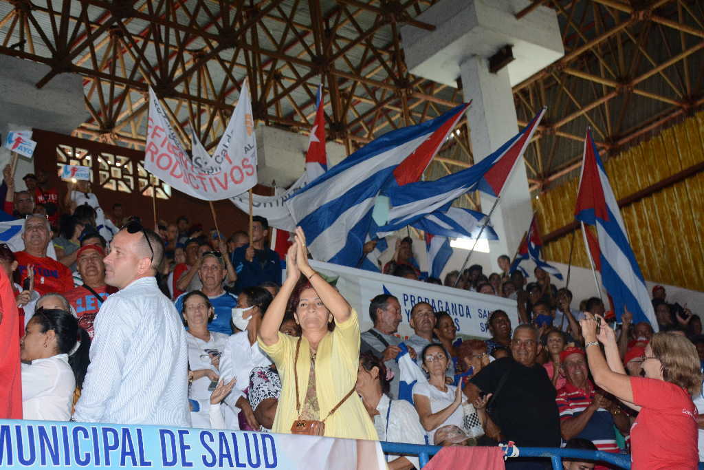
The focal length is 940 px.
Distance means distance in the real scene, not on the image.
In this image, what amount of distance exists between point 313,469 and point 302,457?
0.06 meters

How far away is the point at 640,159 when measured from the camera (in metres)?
18.5

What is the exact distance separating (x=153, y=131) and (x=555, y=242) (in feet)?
43.9

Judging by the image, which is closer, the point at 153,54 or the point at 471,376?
the point at 471,376

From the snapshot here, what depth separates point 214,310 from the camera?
6.43 metres

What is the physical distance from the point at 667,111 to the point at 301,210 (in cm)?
1489

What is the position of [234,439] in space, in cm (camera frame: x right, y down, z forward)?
(-41, 72, 331)

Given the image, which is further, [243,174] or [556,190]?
[556,190]

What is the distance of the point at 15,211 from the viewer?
9227 millimetres

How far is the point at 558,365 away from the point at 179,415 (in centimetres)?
398

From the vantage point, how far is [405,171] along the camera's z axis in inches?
346

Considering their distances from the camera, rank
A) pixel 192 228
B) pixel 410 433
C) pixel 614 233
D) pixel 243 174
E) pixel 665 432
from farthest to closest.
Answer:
1. pixel 192 228
2. pixel 614 233
3. pixel 243 174
4. pixel 410 433
5. pixel 665 432

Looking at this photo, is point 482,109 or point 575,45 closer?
point 482,109

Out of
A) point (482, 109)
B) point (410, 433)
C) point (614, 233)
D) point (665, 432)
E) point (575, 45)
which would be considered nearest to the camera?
point (665, 432)

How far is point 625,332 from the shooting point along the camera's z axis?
8.36 metres

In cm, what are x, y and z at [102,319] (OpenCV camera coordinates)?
(-93, 31, 349)

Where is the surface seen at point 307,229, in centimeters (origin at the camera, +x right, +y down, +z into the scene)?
(-39, -5, 836)

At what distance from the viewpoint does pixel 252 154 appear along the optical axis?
25.2 ft

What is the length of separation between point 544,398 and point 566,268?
33.6 feet

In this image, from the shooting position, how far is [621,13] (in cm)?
2091

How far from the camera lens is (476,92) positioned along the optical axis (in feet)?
50.2

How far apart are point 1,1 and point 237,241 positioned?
1133 cm

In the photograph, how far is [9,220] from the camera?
8156 millimetres
